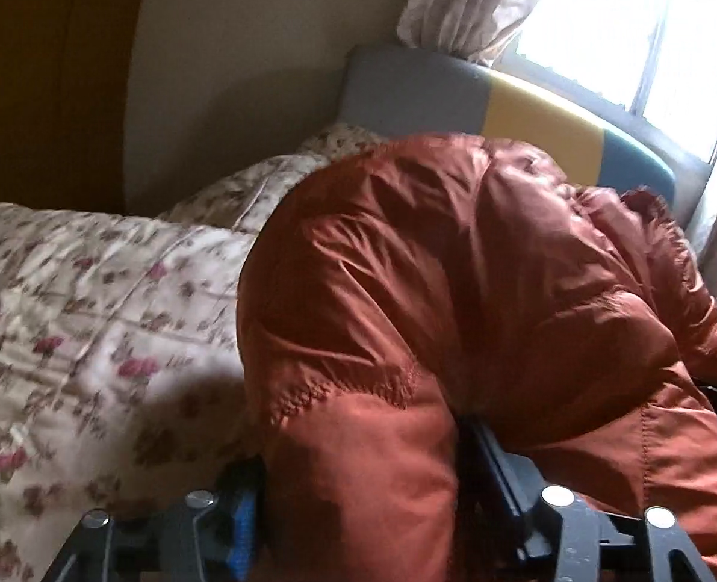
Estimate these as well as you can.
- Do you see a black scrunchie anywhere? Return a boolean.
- False
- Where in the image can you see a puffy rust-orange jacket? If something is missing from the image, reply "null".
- (439, 306)
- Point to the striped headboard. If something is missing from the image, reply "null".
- (511, 108)
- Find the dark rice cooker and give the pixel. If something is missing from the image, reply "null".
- null
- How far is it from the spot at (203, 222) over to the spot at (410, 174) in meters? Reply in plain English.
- 0.586 metres
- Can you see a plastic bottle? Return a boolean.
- False
